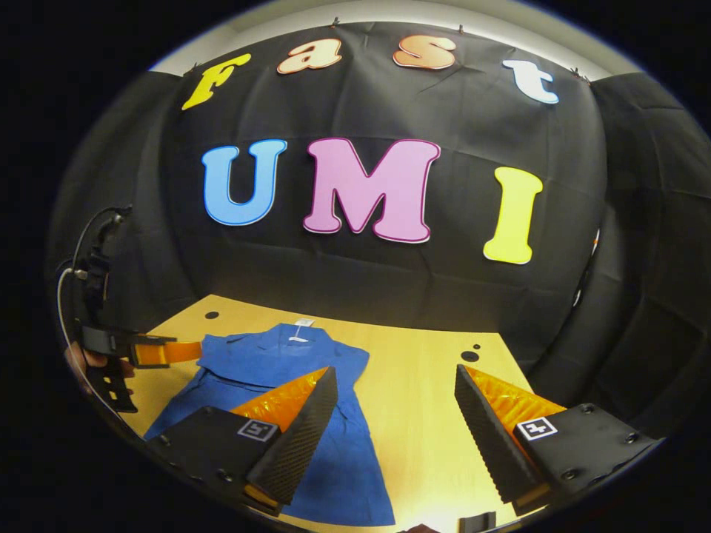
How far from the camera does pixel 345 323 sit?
2.514 feet

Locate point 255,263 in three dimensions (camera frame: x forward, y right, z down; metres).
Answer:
(0.771, -0.348, -0.012)

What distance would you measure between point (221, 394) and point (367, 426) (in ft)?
1.036

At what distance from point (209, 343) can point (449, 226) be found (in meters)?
0.767

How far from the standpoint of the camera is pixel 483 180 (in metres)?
0.525

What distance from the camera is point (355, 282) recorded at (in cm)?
72.0

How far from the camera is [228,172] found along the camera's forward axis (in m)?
0.646

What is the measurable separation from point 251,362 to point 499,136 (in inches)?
37.14

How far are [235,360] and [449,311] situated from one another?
649 mm

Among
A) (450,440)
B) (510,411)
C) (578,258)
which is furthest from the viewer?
(578,258)

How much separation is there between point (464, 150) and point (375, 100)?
303mm

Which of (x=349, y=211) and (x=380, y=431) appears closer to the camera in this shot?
(x=380, y=431)

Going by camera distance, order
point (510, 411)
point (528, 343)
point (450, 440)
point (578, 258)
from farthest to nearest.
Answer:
point (528, 343) → point (578, 258) → point (450, 440) → point (510, 411)

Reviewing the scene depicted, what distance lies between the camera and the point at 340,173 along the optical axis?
0.600 metres

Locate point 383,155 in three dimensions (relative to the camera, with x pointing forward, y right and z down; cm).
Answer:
(56.2, 6.4, -33.6)

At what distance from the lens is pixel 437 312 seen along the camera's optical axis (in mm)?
704

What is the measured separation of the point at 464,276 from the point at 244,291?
2.560ft

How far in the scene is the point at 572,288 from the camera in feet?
1.794

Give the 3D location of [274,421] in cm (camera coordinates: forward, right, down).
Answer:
(8.0, -4.0, 7.8)

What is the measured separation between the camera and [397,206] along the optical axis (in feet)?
1.969

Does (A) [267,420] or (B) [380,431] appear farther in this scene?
(B) [380,431]

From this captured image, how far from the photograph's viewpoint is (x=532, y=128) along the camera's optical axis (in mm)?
433

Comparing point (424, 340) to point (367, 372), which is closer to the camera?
point (367, 372)
